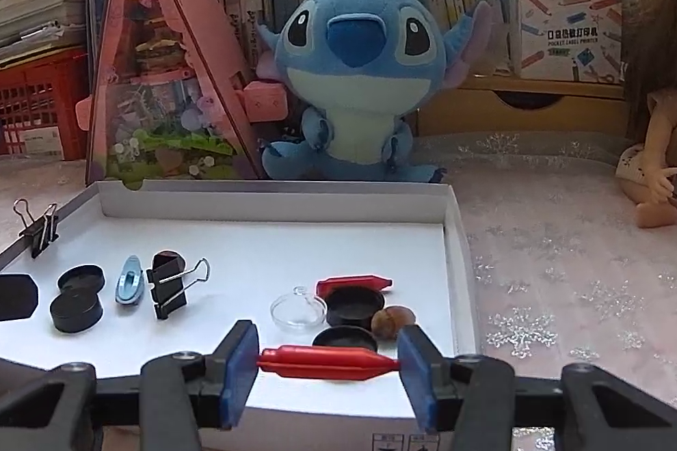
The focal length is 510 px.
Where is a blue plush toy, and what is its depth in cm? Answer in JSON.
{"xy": [361, 51], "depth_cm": 39.3}
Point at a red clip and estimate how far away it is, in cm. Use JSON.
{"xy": [376, 283], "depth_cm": 30.5}
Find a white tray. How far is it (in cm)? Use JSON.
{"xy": [266, 240], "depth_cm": 37.5}
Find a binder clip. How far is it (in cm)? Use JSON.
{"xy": [167, 270], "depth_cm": 28.6}
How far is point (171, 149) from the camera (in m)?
0.46
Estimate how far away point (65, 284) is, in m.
0.32
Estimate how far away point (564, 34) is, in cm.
46.9
